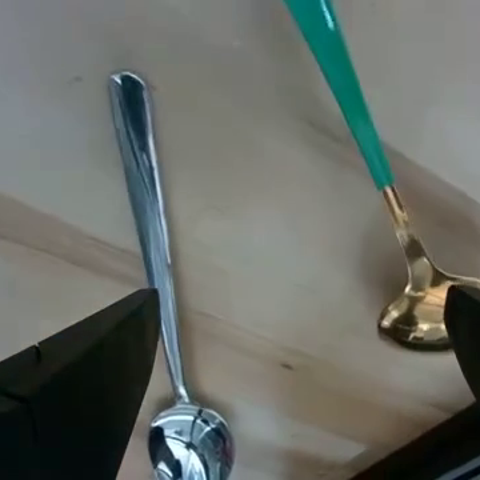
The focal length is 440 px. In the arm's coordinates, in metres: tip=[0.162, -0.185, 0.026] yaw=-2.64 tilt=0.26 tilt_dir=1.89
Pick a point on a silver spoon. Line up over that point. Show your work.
Silver spoon: at (154, 254)
Going straight down, the gripper lands at: (311, 226)
Offset right in the image ≈ -0.051 m
Offset up in the image ≈ -0.011 m
Image right, in the arm's axes = (cos(yaw), sin(yaw)) = (cos(-2.64), sin(-2.64)) = (-0.877, -0.481)
Image up, in the arm's axes = (-sin(yaw), cos(yaw)) = (0.481, -0.877)
Move = offset right × image right + offset up × image up = -0.051 × (-0.877, -0.481) + (-0.011) × (0.481, -0.877) = (0.039, 0.034) m
Goal = tip + move = (0.162, -0.185) + (0.039, 0.034) = (0.201, -0.151) m
Length of the move = √(0.039² + 0.034²) = 0.052 m
Lined up to begin with (within 0.02 m)? 0.052 ≥ 0.02, so no
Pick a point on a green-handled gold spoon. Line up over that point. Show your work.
Green-handled gold spoon: at (374, 159)
Going straight down, the gripper lands at: (311, 226)
Offset right in the image ≈ 0.017 m
Offset up in the image ≈ 0.026 m
Image right, in the arm's axes = (cos(yaw), sin(yaw)) = (cos(-2.64), sin(-2.64)) = (-0.877, -0.481)
Image up, in the arm's axes = (-sin(yaw), cos(yaw)) = (0.481, -0.877)
Move = offset right × image right + offset up × image up = 0.017 × (-0.877, -0.481) + 0.026 × (0.481, -0.877) = (-0.002, -0.031) m
Goal = tip + move = (0.162, -0.185) + (-0.002, -0.031) = (0.160, -0.216) m
Length of the move = √((-0.002)² + (-0.031)²) = 0.031 m
Lined up to begin with (within 0.02 m)? 0.031 ≥ 0.02, so no
